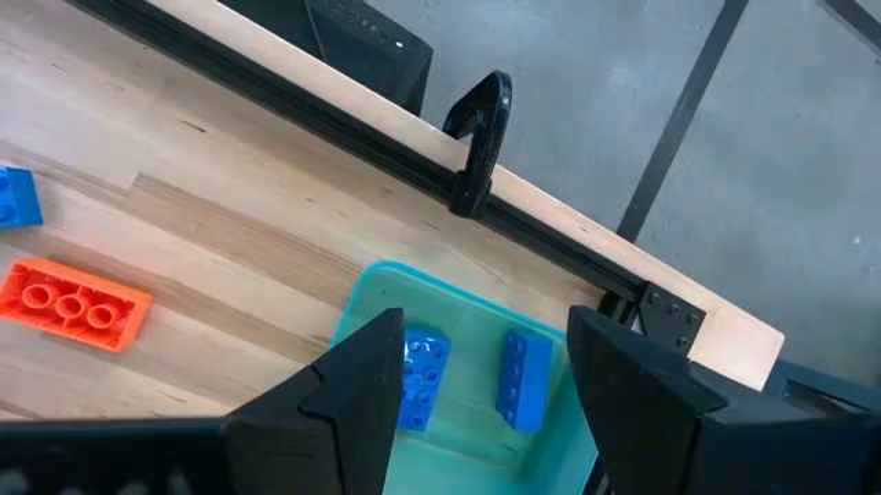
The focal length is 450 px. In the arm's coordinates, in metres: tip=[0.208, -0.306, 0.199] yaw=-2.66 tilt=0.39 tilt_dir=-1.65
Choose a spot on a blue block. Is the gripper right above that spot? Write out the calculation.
Blue block: at (525, 373)
Spot straight below the gripper: (400, 265)
Offset right in the image ≈ 0.085 m
Offset up in the image ≈ -0.075 m
Image right, in the arm's axes = (cos(yaw), sin(yaw)) = (cos(-2.66), sin(-2.66)) = (-0.886, -0.463)
Image up, in the arm's axes = (-sin(yaw), cos(yaw)) = (0.463, -0.886)
Move = offset right × image right + offset up × image up = 0.085 × (-0.886, -0.463) + (-0.075) × (0.463, -0.886) = (-0.110, 0.027) m
Target = tip + move = (0.208, -0.306) + (-0.110, 0.027) = (0.098, -0.279) m
Distance to move = √((-0.110)² + 0.027²) = 0.113 m
Lined up (within 0.02 m)? 0.113 ≥ 0.02, so no
